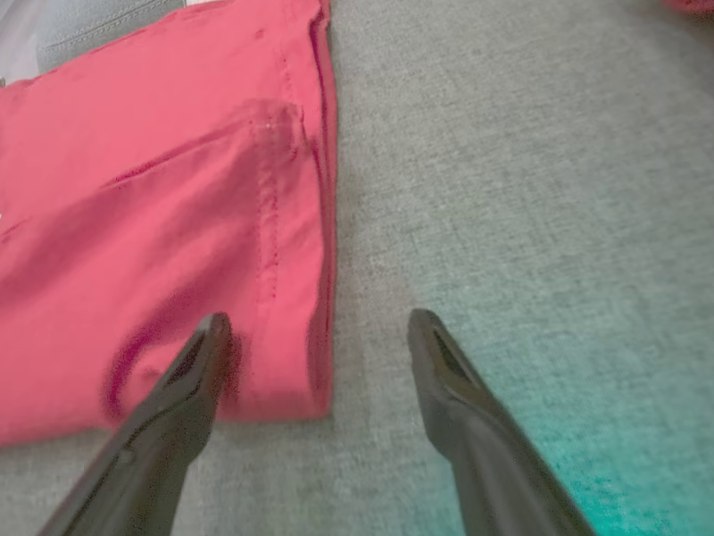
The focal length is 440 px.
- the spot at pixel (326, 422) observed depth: 3.8 inches.
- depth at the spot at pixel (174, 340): 4.0 inches.
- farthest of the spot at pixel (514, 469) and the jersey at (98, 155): The jersey at (98, 155).
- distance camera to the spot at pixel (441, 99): 5.6 inches.
